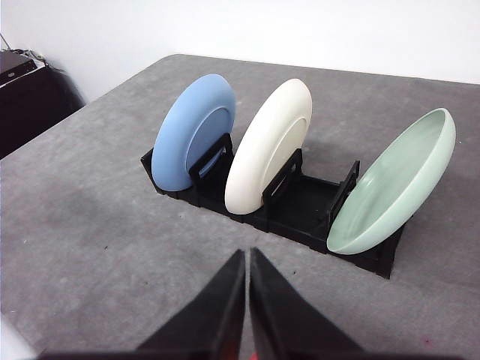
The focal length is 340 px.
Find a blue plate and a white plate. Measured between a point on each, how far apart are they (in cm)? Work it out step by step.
Blue plate: at (200, 115), depth ≈ 47.3 cm
White plate: at (275, 133), depth ≈ 39.9 cm
Difference in the image plane ≈ 10.4 cm
Depth difference = 47.3 - 39.9 = 7.4 cm
Straight-line distance = √(difference in the image plane² + depth difference²) = √(10.4² + 7.4²) = 12.8 cm
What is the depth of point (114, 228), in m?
0.562
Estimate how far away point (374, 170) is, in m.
0.482
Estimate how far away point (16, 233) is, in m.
0.600
